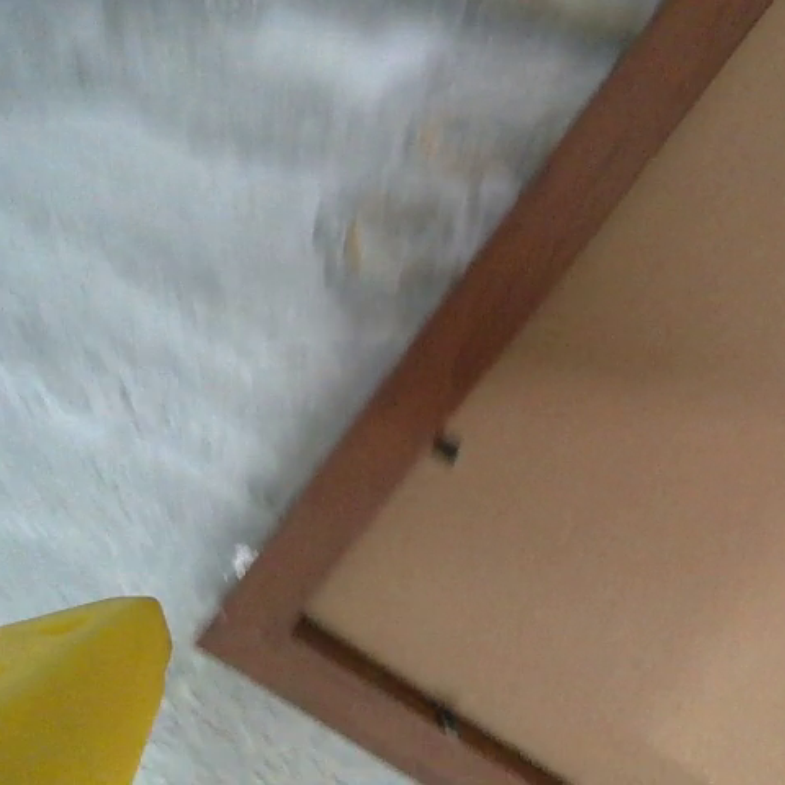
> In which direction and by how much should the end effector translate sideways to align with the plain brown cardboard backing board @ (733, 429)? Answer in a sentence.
Compared with the fingertips, the plain brown cardboard backing board @ (733, 429) sits off to the side by 6 centimetres to the right.
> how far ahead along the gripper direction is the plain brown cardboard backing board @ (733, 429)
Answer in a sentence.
To be level with the plain brown cardboard backing board @ (733, 429), the gripper must still advance 6 centimetres.
